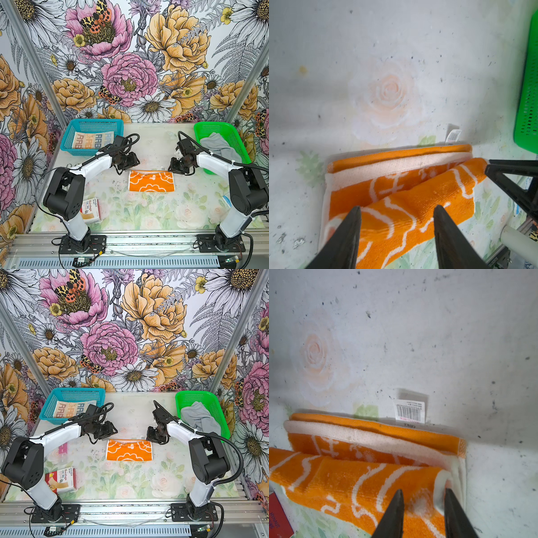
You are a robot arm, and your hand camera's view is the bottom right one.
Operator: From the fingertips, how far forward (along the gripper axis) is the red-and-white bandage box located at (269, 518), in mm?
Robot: 125 mm
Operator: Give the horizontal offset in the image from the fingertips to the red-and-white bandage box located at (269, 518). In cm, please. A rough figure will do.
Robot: 32 cm to the left
